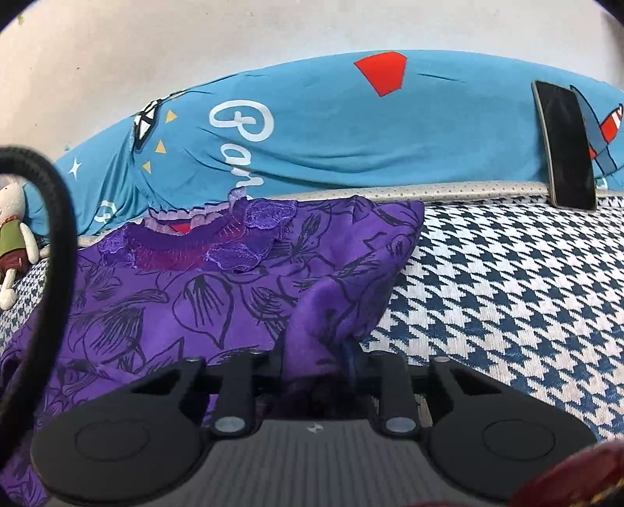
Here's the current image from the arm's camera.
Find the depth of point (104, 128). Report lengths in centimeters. approximately 42.4 cm
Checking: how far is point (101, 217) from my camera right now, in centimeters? approximately 39.9 cm
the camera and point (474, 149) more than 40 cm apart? no
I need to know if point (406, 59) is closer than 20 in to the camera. yes
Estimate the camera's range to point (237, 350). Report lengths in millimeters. approximately 170 mm
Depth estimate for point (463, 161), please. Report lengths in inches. approximately 11.0 in
